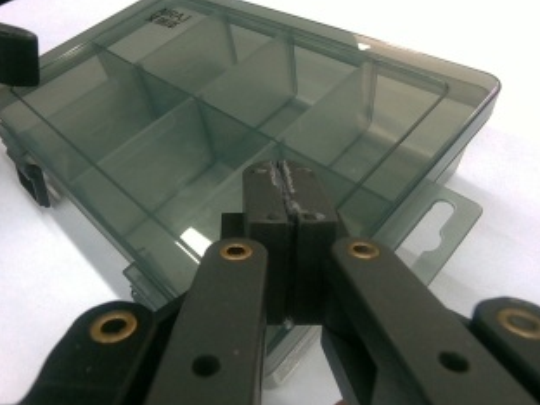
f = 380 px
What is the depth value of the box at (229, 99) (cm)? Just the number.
17.9
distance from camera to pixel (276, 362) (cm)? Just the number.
9.2
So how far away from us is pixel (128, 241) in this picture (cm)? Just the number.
11.7
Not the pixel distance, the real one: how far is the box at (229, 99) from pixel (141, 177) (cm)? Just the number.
5.6
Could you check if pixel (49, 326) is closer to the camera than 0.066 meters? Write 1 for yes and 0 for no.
0
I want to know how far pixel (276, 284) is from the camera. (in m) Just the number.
0.081
